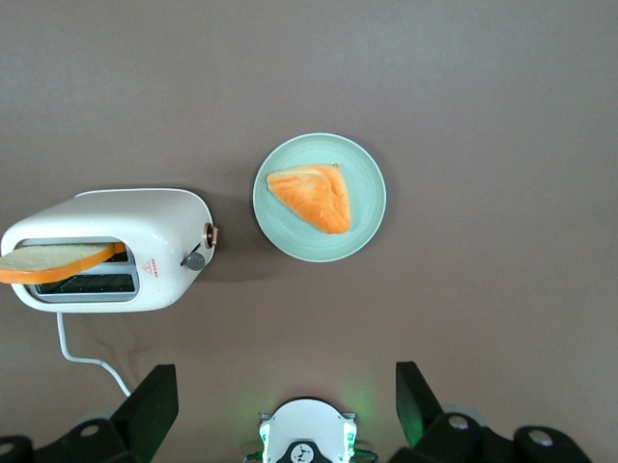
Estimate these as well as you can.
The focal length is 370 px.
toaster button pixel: [194, 261]
